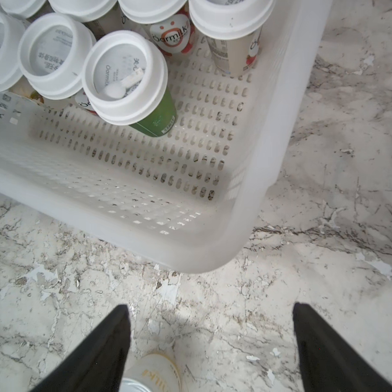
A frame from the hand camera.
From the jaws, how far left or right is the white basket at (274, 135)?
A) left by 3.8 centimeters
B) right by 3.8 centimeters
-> B
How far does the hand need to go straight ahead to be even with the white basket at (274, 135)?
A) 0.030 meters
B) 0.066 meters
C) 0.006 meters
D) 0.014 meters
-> B
